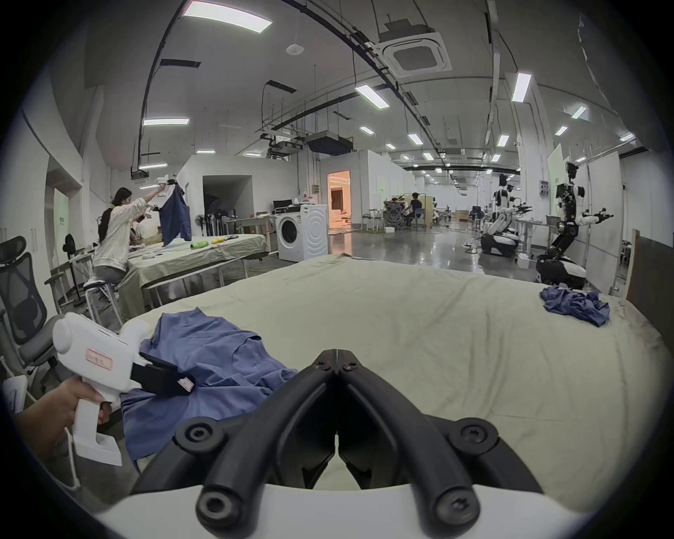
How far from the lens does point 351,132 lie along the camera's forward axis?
6.92 meters

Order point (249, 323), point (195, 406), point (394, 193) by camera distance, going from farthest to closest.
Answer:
point (394, 193) > point (249, 323) > point (195, 406)

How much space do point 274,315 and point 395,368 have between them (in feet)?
1.14

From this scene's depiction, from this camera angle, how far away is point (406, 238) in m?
5.12

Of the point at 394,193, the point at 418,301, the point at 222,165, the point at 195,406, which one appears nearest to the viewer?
the point at 195,406

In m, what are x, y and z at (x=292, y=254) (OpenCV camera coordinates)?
(-0.667, -0.229, 2.961)

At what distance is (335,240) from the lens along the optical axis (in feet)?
16.82

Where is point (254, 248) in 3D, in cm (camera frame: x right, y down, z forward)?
(-72.9, -18.7, 166.7)

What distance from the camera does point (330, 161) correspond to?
296.57 inches

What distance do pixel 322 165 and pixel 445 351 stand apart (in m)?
8.77

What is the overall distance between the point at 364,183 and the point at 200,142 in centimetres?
666.2

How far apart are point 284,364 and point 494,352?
428mm

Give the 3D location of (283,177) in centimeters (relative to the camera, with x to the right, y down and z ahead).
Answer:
(-215.5, -376.1, 733.9)

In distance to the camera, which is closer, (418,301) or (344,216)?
(418,301)

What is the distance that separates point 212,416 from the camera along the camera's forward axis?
199 millimetres

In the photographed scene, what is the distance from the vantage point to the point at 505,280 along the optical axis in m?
0.69

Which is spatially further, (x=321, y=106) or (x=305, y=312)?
(x=321, y=106)

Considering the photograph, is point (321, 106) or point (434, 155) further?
point (434, 155)

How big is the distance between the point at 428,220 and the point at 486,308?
288.47 inches

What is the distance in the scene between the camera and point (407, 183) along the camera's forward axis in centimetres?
747.5

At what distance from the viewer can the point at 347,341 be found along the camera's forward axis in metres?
0.41

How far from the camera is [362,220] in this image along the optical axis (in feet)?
23.94

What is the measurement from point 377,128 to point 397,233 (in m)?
4.66
